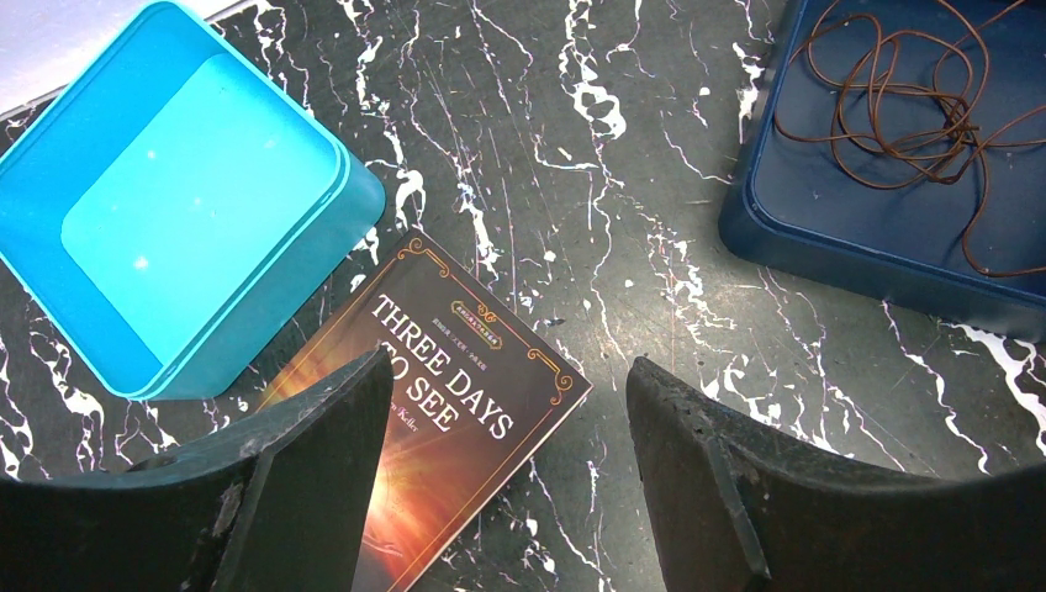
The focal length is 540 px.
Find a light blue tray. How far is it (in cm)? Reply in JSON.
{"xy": [190, 202], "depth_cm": 36.1}
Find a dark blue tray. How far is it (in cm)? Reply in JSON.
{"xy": [917, 270], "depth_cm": 23.8}
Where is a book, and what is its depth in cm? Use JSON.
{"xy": [489, 389], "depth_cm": 29.7}
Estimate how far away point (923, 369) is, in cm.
27.7
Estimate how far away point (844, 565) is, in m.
0.055
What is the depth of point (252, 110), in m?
0.364
